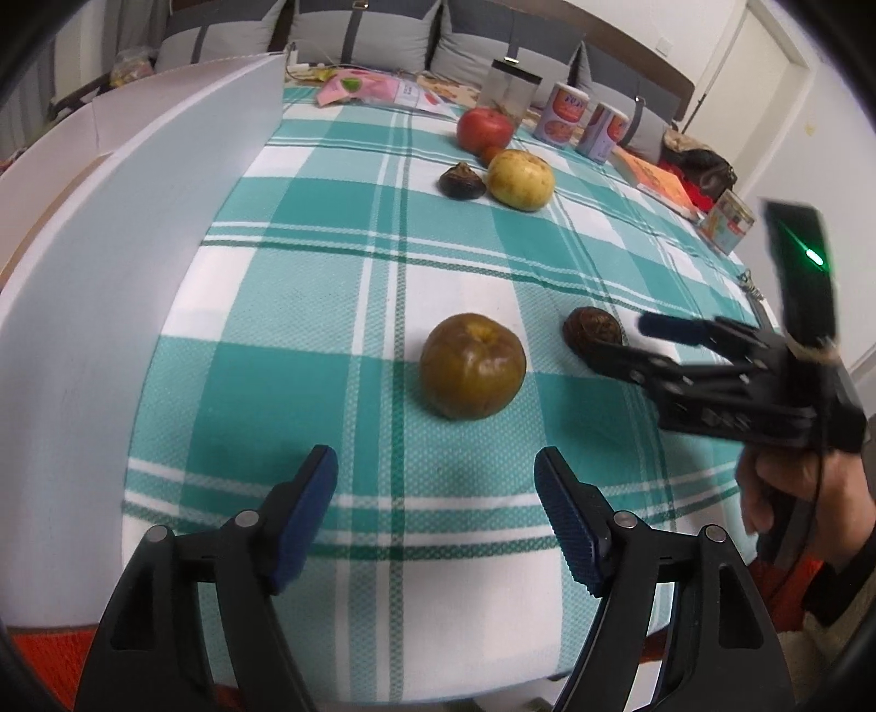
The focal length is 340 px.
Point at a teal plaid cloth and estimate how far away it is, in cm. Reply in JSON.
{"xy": [436, 584], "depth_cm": 12.1}
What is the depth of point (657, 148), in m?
1.049
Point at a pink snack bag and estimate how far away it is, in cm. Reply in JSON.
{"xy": [372, 87], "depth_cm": 36.4}
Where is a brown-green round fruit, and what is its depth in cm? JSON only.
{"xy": [472, 362], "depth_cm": 13.4}
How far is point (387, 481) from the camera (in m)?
0.141
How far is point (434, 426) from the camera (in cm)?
16.1
